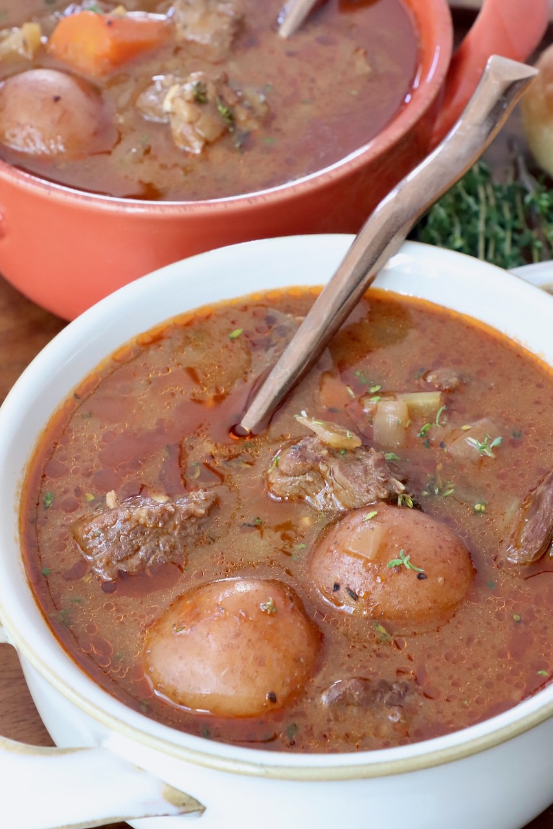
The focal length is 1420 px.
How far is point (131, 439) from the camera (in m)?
0.353
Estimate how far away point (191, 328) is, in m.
0.379
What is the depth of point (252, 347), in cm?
37.7
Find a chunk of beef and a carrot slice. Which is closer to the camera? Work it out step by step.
Chunk of beef: pixel (140, 532), depth ≈ 32.6 cm
Carrot slice: pixel (105, 41), depth ≈ 43.5 cm
Comparison: 32.6 < 43.5
Answer: chunk of beef
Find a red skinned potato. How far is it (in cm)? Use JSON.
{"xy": [232, 648], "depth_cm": 30.6}
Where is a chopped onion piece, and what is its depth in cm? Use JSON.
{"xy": [331, 432], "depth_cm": 35.0}
